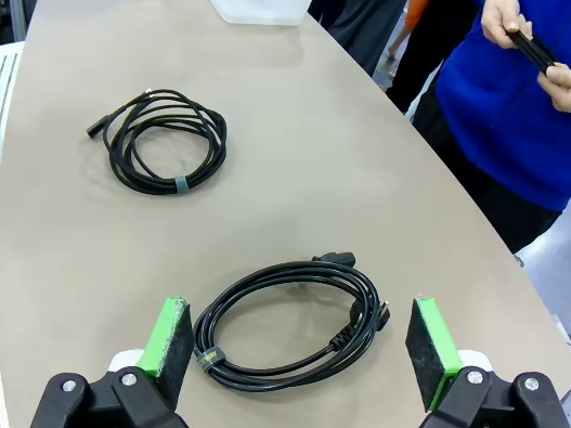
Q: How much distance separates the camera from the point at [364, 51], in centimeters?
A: 181.8
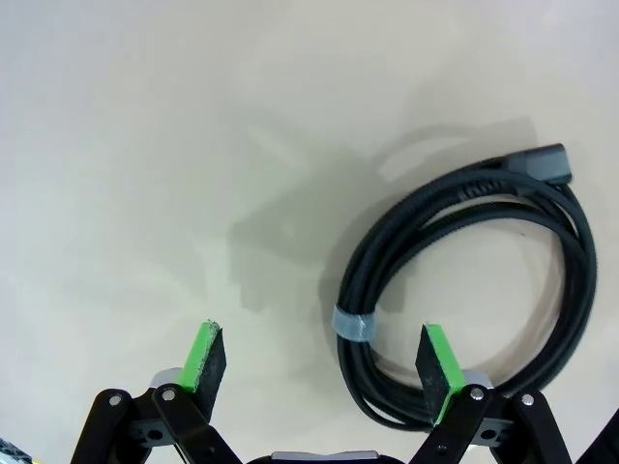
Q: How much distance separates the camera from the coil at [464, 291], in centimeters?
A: 15.5
